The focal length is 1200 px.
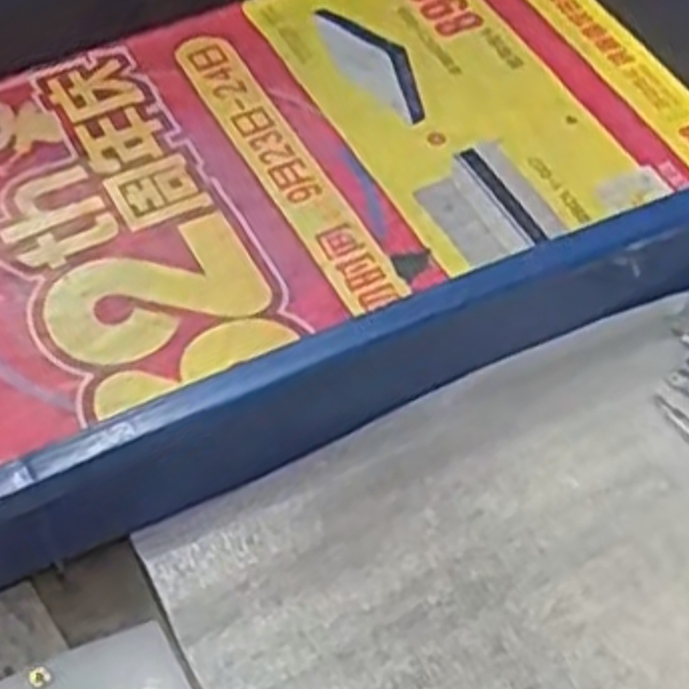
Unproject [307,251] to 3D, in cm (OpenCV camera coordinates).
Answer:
(-1.5, -3.8, 50.9)

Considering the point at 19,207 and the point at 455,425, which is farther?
the point at 19,207

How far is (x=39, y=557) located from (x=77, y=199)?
0.179 m

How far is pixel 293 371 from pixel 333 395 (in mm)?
31

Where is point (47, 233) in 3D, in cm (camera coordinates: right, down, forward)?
(-12.5, -4.6, 51.4)

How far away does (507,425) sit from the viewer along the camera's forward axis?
45.6cm

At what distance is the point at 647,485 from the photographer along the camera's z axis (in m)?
0.443

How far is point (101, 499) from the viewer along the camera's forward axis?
390mm

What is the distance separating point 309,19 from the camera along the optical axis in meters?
0.594

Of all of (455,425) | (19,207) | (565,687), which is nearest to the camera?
(565,687)

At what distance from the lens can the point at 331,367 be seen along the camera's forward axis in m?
0.395

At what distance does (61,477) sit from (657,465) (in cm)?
22.0

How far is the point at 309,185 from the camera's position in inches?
20.92

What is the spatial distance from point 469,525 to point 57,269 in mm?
203

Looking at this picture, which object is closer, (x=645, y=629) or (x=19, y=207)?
(x=645, y=629)

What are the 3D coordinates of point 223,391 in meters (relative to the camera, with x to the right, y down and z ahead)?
(-0.038, 0.015, 0.380)

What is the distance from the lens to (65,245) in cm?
51.0

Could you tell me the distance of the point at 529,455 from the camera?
451mm

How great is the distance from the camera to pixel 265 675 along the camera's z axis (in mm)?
395

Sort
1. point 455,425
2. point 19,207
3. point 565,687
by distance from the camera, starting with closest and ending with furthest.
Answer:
point 565,687, point 455,425, point 19,207

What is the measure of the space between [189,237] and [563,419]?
175 millimetres

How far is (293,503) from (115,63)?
0.259m
